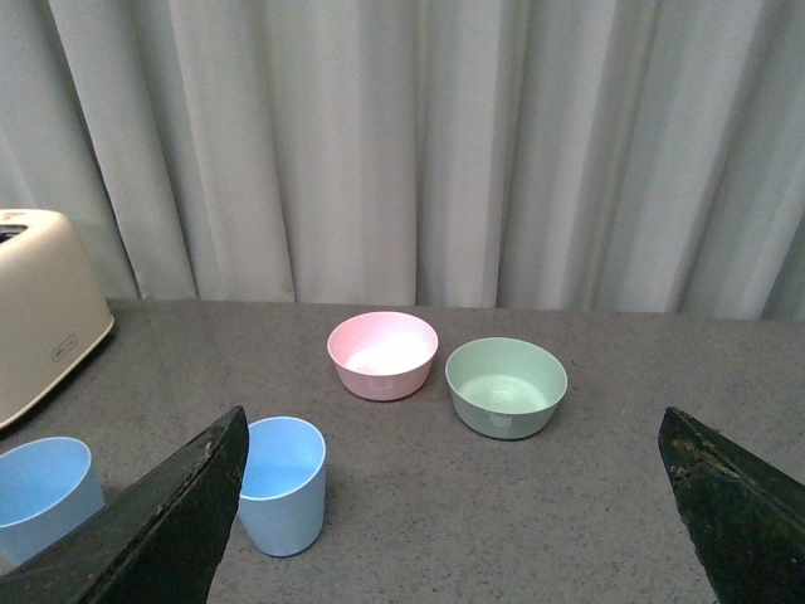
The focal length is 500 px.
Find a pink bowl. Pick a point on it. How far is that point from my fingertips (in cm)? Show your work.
Where the fingertips would meet: at (442, 420), depth ~ 10.0 cm
Pink bowl: at (381, 351), depth ~ 60.1 cm
Ahead = object depth - fingertip depth = 60.1 - 10.0 = 50.1 cm
Right of the fingertips ~ -3.4 cm
Down from the fingertips ~ 3.0 cm
Distance = sqrt(ahead**2 + right**2 + down**2) = sqrt(50.1**2 + (-3.4)**2 + 3.0**2) = 50.3 cm
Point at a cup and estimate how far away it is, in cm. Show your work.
Position in the image: (281, 512)
Opposite edges: (277, 555), (289, 416)
Span in the image = sqrt((289 - 277)**2 + (555 - 416)**2) = 140 px
True span ~ 10.1 cm
Distance = focal length * true span / span in the image = 500 * 10.1 / 140 = 36.1 cm
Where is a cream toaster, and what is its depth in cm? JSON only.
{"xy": [57, 317], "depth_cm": 54.3}
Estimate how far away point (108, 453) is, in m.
0.474
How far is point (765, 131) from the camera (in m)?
0.585
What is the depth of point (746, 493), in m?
0.077
